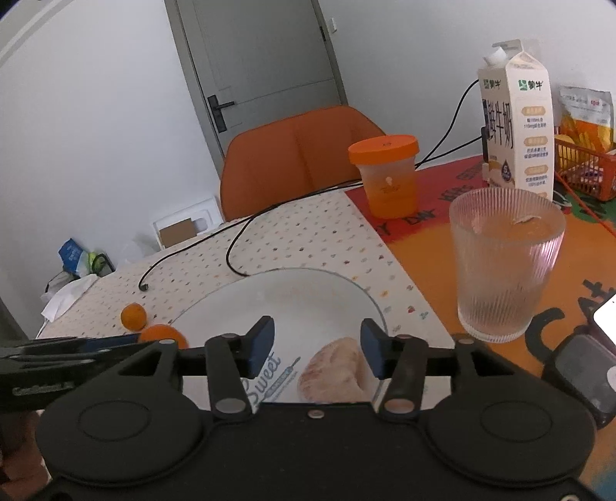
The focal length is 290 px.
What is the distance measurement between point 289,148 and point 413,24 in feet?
2.06

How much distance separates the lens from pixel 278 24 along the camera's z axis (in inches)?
50.60

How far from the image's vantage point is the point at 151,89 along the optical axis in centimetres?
129.2

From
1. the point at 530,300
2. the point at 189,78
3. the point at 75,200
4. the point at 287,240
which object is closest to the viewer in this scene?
the point at 530,300

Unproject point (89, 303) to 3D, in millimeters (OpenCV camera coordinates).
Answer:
(-460, 99, 442)

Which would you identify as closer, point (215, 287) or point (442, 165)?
point (215, 287)

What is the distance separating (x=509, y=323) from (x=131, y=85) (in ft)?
6.43

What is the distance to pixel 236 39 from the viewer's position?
1.28 metres

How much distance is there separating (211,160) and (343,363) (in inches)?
66.11

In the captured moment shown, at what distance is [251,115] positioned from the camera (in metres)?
1.52

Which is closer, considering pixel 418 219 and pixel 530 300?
pixel 530 300

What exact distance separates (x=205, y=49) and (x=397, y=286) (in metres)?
1.73

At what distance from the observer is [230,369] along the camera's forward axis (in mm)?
71

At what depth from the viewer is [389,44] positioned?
887 mm

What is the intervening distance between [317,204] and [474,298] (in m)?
0.38

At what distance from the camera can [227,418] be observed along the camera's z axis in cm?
5.1

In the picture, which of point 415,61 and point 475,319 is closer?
point 475,319

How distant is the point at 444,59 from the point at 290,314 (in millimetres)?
867

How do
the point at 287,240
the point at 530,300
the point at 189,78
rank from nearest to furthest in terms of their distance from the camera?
1. the point at 530,300
2. the point at 287,240
3. the point at 189,78

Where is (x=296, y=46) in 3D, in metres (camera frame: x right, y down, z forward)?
(-0.118, -1.230, 1.375)

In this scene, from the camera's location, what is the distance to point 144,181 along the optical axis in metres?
1.53

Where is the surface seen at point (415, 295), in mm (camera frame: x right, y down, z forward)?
(90, 37, 249)

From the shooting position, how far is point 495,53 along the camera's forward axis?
21.5 cm
